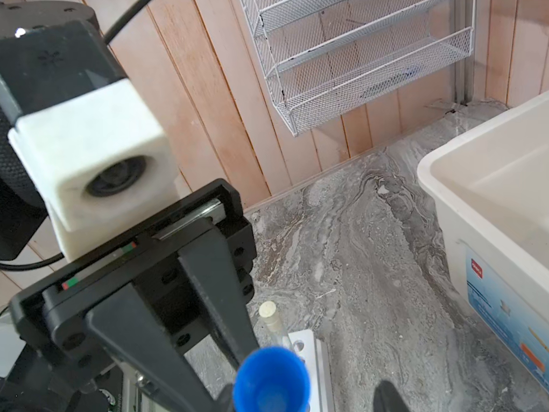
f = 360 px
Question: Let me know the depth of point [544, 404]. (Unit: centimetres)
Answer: 32.2

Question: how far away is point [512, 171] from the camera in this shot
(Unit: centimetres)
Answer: 38.6

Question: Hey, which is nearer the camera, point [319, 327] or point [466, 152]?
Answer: point [466, 152]

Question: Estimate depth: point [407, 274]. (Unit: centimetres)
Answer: 46.9

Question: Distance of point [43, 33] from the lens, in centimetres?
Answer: 10.4

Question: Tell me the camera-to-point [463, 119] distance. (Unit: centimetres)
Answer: 66.1

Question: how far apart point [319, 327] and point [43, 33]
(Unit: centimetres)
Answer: 42.3

